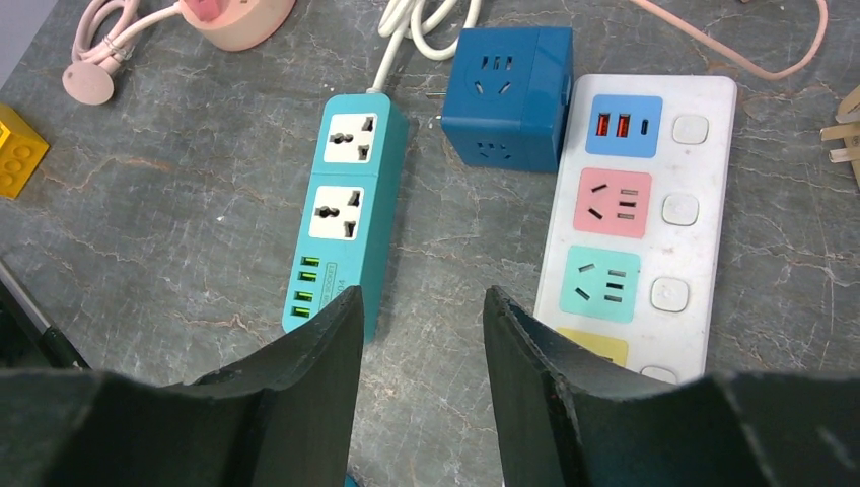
Suppose the teal power strip @ column 351, row 208 is centered in the frame; which way should the camera turn to center the blue cube socket instead, right or left? Answer: right
Answer false or true: the teal power strip @ column 351, row 208 is to the left of the white power strip @ column 633, row 224. Answer: true
If pixel rows were numbered from the bottom of the photo upward, which of the blue cube socket or the white power strip @ column 633, row 224 would sit on a higher-numbered row? Answer: the blue cube socket
Taking the gripper as zero, is the blue cube socket's sideways error toward the camera's right or left? Answer: right
